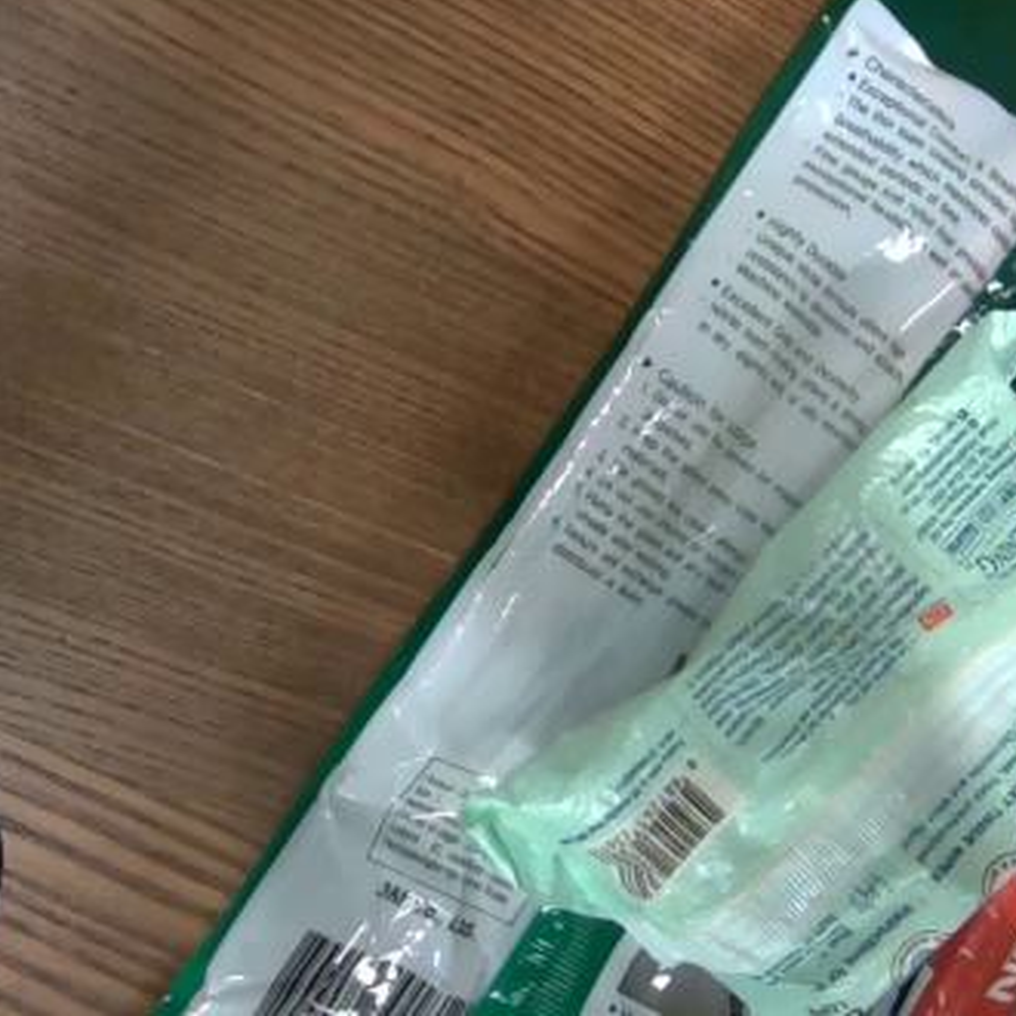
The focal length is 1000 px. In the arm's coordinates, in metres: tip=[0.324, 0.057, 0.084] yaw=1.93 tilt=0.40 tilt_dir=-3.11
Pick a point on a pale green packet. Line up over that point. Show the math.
Pale green packet: pixel (771, 814)
Where the gripper would land: (443, 607)
Offset right in the picture ≈ 0.051 m
Offset up in the picture ≈ -0.028 m
Picture right, in the arm's axes = (cos(yaw), sin(yaw)) = (cos(1.93), sin(1.93)) = (-0.352, 0.936)
Picture up, in the arm's axes = (-sin(yaw), cos(yaw)) = (-0.936, -0.352)
Move = offset right × picture right + offset up × picture up = 0.051 × (-0.352, 0.936) + (-0.028) × (-0.936, -0.352) = (0.008, 0.058) m
Target = tip + move = (0.324, 0.057) + (0.008, 0.058) = (0.332, 0.115) m
Length of the move = √(0.008² + 0.058²) = 0.059 m
Lined up already (within 0.02 m)? 0.059 ≥ 0.02, so no
